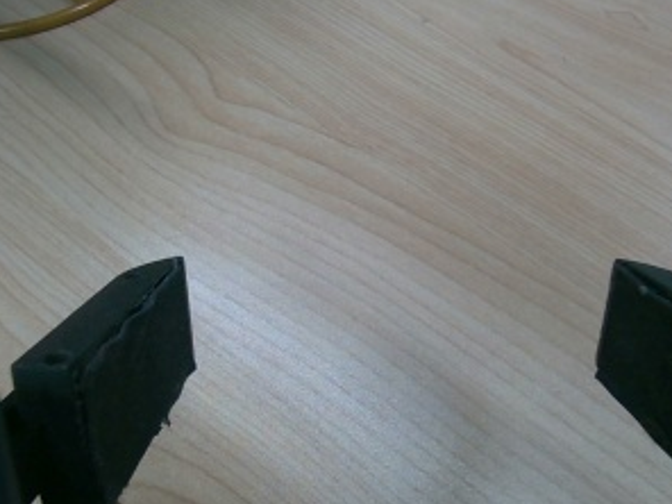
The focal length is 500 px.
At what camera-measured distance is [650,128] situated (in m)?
0.199

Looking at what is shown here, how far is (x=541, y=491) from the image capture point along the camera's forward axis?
13.4cm

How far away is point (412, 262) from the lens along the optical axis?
16.7 cm

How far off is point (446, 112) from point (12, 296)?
16.9 centimetres

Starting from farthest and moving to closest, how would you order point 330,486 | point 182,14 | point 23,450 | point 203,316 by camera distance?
point 182,14, point 203,316, point 330,486, point 23,450

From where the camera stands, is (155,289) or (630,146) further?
(630,146)

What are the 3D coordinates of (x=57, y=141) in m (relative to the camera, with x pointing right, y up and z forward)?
(-0.104, 0.041, 0.188)

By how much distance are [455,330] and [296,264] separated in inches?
2.20

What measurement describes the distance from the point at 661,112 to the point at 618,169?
0.042 m

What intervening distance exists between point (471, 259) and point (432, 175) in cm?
3.7

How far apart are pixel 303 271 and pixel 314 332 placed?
22mm

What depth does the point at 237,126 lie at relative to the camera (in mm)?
193

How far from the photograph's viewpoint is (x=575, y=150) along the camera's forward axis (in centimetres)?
19.2

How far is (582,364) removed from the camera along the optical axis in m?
0.151

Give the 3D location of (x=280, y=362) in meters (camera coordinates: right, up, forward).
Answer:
(-0.017, -0.033, 0.150)

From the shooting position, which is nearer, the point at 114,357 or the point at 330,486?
the point at 114,357

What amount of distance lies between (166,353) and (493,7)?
0.744ft

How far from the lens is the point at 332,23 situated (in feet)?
0.733

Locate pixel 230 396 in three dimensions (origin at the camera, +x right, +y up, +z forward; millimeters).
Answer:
(-31, -42, 144)

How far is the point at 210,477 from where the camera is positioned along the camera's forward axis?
134 mm

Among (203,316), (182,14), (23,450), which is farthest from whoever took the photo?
(182,14)

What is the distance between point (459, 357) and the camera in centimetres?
15.1

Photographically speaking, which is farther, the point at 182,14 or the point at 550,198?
the point at 182,14
